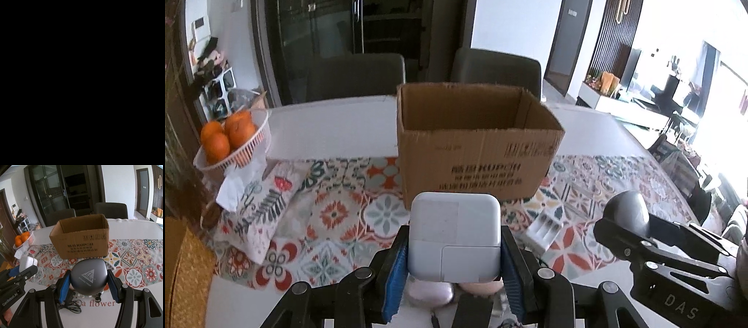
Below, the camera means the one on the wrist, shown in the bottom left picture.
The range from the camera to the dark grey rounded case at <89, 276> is 9.3 cm.
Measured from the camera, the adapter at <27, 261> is 12.4 cm away.
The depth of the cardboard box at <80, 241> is 28.5 cm.
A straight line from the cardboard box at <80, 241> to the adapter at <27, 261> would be 19.7 cm long.
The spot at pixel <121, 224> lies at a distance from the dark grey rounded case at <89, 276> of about 56.5 cm.
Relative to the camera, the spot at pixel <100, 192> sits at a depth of 121.8 cm.
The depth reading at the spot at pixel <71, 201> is 296.4 cm.
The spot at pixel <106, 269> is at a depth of 10.0 cm.
